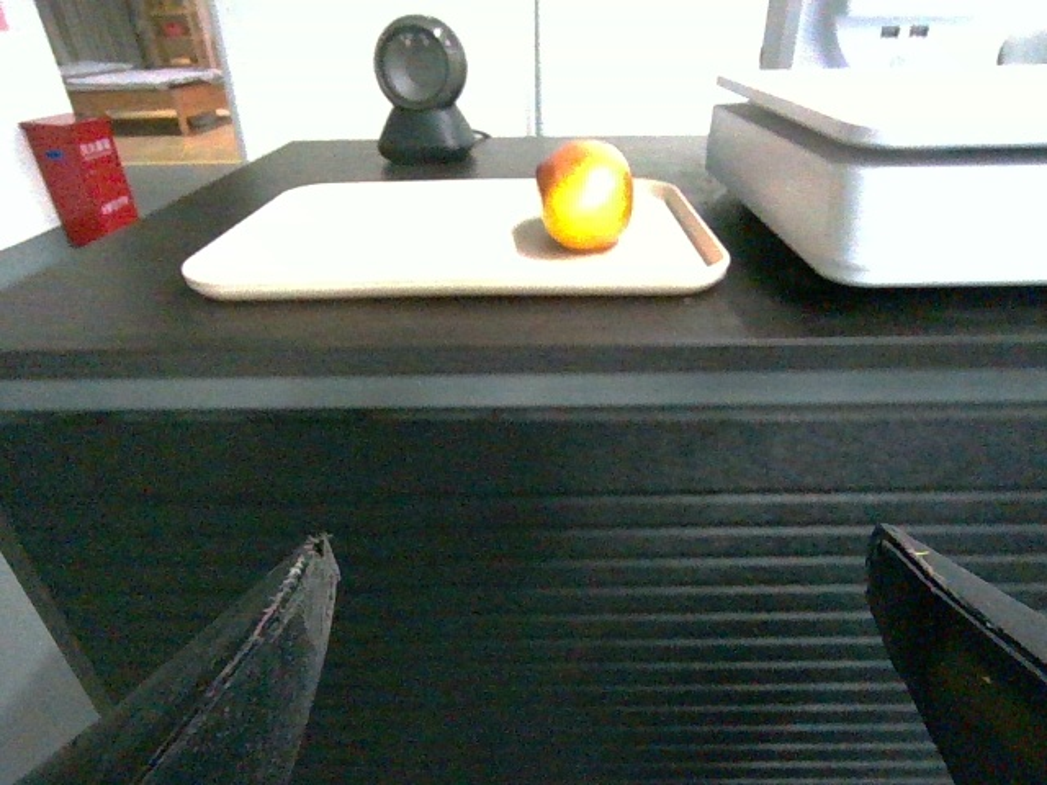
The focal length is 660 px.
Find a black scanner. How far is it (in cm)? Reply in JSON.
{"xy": [424, 90], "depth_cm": 66.1}
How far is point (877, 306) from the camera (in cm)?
33.5
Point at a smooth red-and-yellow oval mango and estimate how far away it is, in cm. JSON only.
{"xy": [584, 195], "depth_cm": 39.0}
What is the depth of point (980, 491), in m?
0.342
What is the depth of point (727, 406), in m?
0.322
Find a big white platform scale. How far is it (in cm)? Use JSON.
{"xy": [884, 172], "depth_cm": 29.3}
